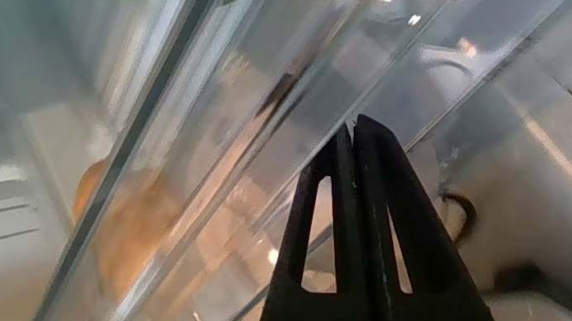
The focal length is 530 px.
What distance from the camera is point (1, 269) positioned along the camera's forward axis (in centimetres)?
59.0

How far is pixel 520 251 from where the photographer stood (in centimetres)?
106.8

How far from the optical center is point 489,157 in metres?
1.08

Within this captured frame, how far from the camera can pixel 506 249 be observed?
1.08m

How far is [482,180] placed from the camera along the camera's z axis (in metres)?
1.10

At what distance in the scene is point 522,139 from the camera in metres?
1.03

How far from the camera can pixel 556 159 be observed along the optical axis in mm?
992

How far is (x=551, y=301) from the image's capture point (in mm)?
835
